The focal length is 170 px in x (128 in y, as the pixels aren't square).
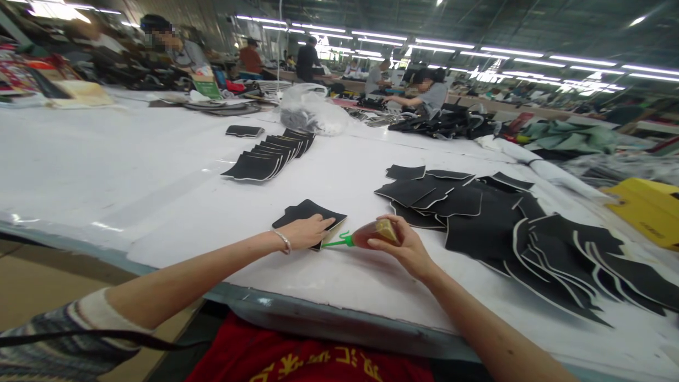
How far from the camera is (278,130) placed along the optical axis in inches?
33.18

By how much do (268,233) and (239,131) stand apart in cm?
69.9

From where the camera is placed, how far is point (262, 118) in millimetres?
971

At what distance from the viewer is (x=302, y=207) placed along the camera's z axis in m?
0.40

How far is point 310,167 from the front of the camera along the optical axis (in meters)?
0.58

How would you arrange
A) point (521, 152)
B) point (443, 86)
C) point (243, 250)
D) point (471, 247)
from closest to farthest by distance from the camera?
point (243, 250), point (471, 247), point (521, 152), point (443, 86)

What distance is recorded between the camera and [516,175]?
742 millimetres

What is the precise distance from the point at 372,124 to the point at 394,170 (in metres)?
0.72

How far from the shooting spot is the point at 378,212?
16.67 inches

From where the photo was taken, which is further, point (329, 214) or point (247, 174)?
point (247, 174)

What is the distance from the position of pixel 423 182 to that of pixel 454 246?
0.25 metres

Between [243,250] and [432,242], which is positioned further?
[432,242]

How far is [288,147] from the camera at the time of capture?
0.59 m

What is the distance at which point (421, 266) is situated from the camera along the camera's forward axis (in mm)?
251

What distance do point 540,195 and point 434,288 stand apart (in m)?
0.74

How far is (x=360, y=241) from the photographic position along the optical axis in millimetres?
284

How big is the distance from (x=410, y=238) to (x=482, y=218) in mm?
247

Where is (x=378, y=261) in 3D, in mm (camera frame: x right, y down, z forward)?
(75, 183, 327)

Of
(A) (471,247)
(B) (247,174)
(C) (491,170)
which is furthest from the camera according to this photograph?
(C) (491,170)

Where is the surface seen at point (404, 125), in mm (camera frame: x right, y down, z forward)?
(384, -515, 1029)

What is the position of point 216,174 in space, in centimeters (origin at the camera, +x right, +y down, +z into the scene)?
(-34.6, -5.9, 48.4)

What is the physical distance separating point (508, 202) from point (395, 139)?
0.67m

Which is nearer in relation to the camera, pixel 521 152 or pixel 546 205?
pixel 546 205
